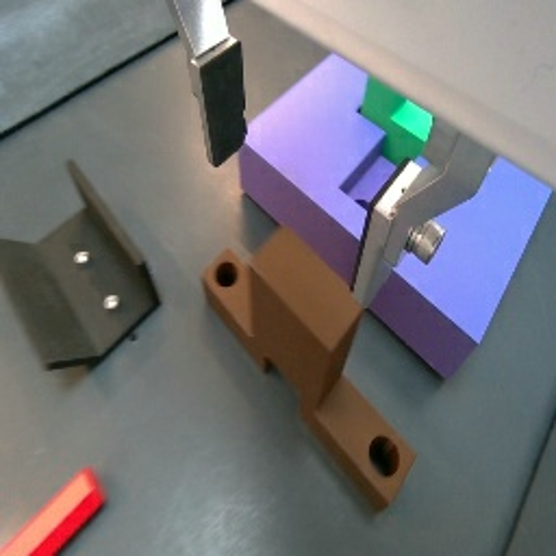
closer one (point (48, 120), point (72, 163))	point (72, 163)
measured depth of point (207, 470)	236 mm
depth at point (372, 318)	288 mm
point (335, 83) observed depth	342 mm
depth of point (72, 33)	413 mm
